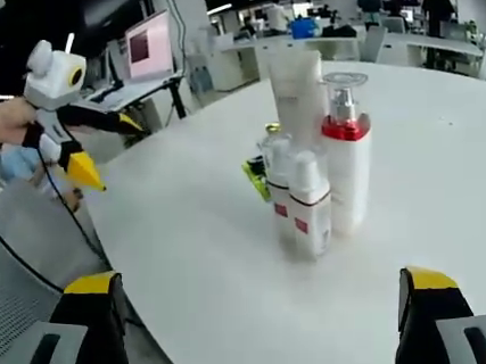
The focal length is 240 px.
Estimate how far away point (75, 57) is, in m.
0.21
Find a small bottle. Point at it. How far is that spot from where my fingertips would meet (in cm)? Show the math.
Where the fingertips would meet: at (280, 267), depth: about 12.8 cm
Small bottle: at (307, 183), depth: about 18.4 cm
Ahead = object depth - fingertip depth = 18.4 - 12.8 = 5.6 cm
Right of the fingertips: about 2.5 cm
Down from the fingertips: about -4.4 cm
Total distance = sqrt(ahead^2 + right^2 + down^2) = sqrt(5.6^2 + 2.5^2 + (-4.4)^2) = 7.5 cm
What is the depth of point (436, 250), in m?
0.20
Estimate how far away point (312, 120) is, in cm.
22.1
